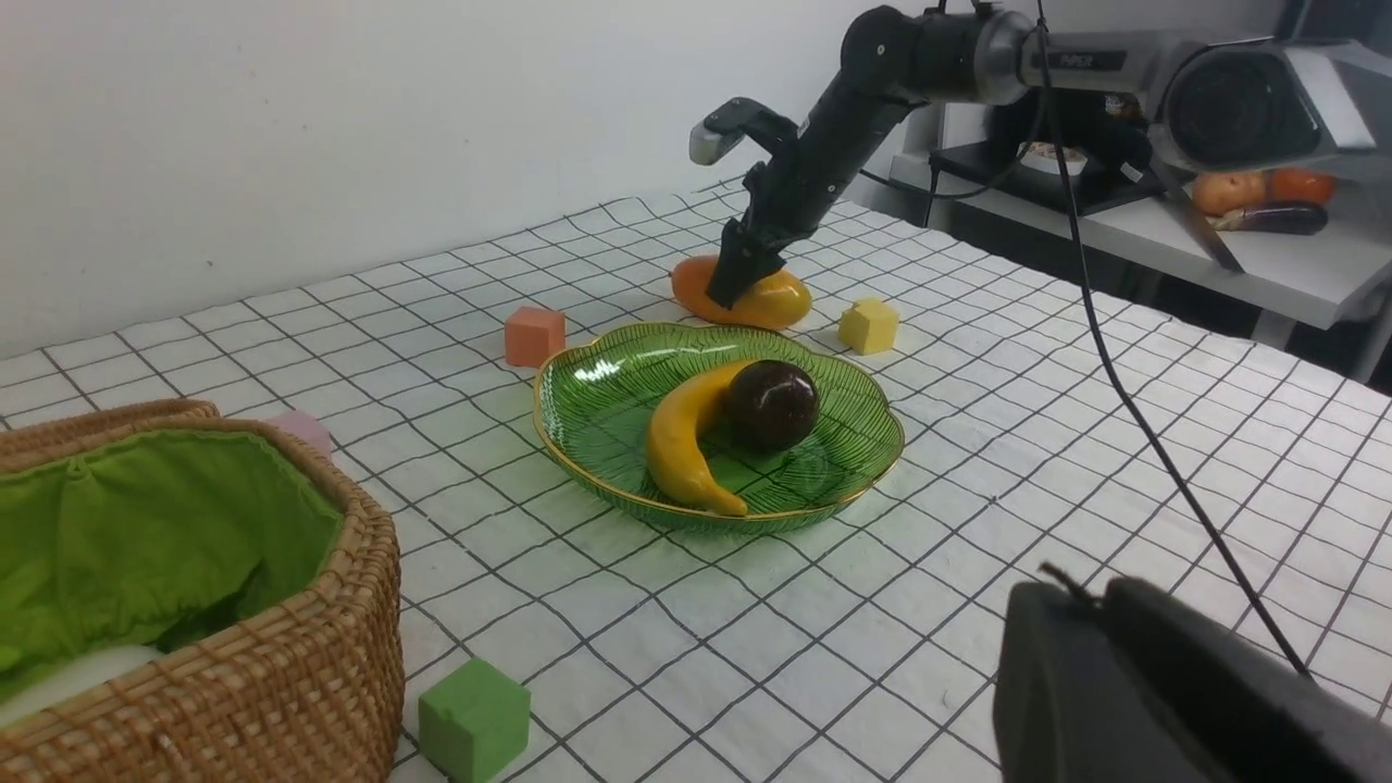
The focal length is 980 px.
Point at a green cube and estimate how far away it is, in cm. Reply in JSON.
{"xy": [475, 705], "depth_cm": 40.6}
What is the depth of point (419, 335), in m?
0.756
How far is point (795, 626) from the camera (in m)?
0.515
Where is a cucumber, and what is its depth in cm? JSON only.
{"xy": [1278, 215], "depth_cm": 114.9}
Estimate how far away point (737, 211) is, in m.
1.062
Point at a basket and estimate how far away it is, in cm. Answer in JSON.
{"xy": [268, 705], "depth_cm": 33.0}
